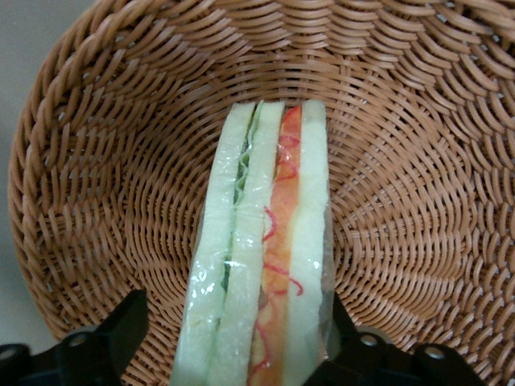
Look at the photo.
gap fingertips the triangular white-bread sandwich at [261, 265] (cm) = 5.5
